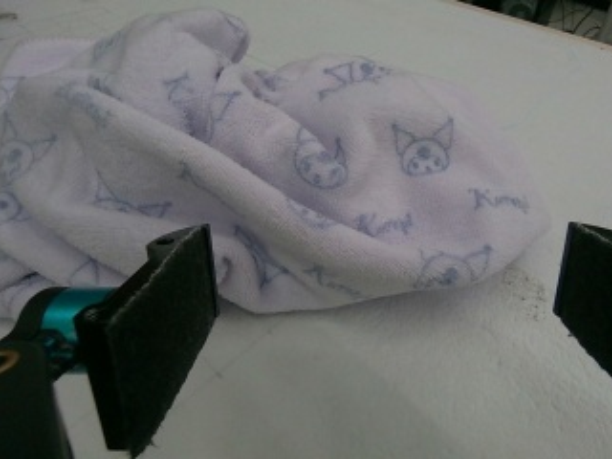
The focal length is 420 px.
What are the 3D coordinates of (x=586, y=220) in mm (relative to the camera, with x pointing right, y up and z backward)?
(141, 4, -196)

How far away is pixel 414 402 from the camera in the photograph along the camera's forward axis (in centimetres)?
14.0

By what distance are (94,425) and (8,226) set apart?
0.280 feet

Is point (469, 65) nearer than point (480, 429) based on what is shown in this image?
No

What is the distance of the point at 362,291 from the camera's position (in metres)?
0.149

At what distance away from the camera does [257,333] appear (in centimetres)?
16.1

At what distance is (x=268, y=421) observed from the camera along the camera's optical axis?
0.138 metres

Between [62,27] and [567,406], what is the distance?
1.503 ft

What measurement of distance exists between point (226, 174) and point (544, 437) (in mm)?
135

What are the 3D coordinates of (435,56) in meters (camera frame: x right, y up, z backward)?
(0.106, 0.142, -0.331)

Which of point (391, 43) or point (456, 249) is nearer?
point (456, 249)

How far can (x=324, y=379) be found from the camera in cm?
14.7

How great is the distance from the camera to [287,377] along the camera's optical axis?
0.148 metres

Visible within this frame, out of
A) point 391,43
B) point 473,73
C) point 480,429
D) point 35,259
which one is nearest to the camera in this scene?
point 480,429

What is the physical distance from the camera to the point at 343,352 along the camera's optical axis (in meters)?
0.153

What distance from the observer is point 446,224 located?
15.0 centimetres

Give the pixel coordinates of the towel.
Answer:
[253,173]

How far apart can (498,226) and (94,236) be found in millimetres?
143
